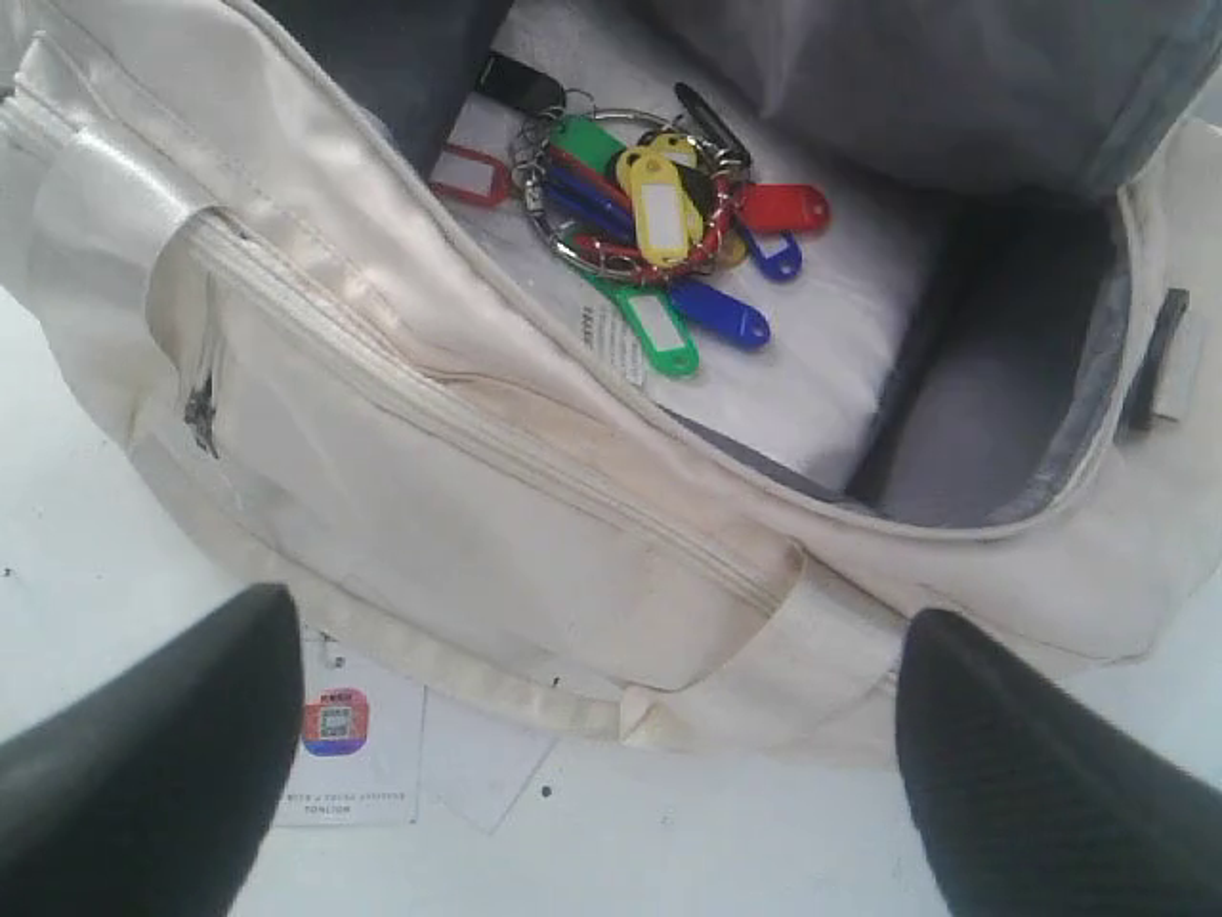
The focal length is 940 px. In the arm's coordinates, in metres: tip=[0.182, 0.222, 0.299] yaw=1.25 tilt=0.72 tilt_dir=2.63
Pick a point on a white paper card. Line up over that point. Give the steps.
White paper card: pixel (342, 747)
Going straight down, the gripper lands at: (472, 734)
Gap right in the picture ≈ -0.051 m
Gap up in the picture ≈ -0.005 m
Picture right, in the arm's axes = (cos(yaw), sin(yaw)) = (cos(1.25), sin(1.25)) = (0.315, 0.949)
Picture up, in the arm's axes = (-sin(yaw), cos(yaw)) = (-0.949, 0.315)
Move = gap right × picture right + gap up × picture up = -0.051 × (0.315, 0.949) + (-0.005) × (-0.949, 0.315) = (-0.011, -0.050) m
New position = tip + move = (0.182, 0.222) + (-0.011, -0.050) = (0.171, 0.172) m
Length of the move = √((-0.011)² + (-0.050)²) = 0.051 m
Lined up before moving (within 0.02 m)? 0.051 ≥ 0.02, so no
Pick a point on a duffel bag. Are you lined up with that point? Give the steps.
Duffel bag: pixel (480, 478)
Going straight down, the gripper lands at: (472, 734)
Gap right in the picture ≈ -0.009 m
Gap up in the picture ≈ 0.070 m
Picture right, in the arm's axes = (cos(yaw), sin(yaw)) = (cos(1.25), sin(1.25)) = (0.315, 0.949)
Picture up, in the arm's axes = (-sin(yaw), cos(yaw)) = (-0.949, 0.315)
Move = gap right × picture right + gap up × picture up = -0.009 × (0.315, 0.949) + 0.070 × (-0.949, 0.315) = (-0.069, 0.014) m
New position = tip + move = (0.182, 0.222) + (-0.069, 0.014) = (0.113, 0.236) m
Length of the move = √((-0.069)² + 0.014²) = 0.070 m
Lined up (within 0.02 m)? 0.070 ≥ 0.02, so no
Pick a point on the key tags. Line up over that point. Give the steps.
Key tags: pixel (650, 220)
Going straight down, the gripper lands at: (472, 734)
Gap right in the picture ≈ 0.054 m
Gap up in the picture ≈ 0.193 m
Picture right, in the arm's axes = (cos(yaw), sin(yaw)) = (cos(1.25), sin(1.25)) = (0.315, 0.949)
Picture up, in the arm's axes = (-sin(yaw), cos(yaw)) = (-0.949, 0.315)
Move = gap right × picture right + gap up × picture up = 0.054 × (0.315, 0.949) + 0.193 × (-0.949, 0.315) = (-0.166, 0.112) m
New position = tip + move = (0.182, 0.222) + (-0.166, 0.112) = (0.016, 0.334) m
Length of the move = √((-0.166)² + 0.112²) = 0.200 m
Lined up before moving (within 0.02 m)? 0.200 ≥ 0.02, so no
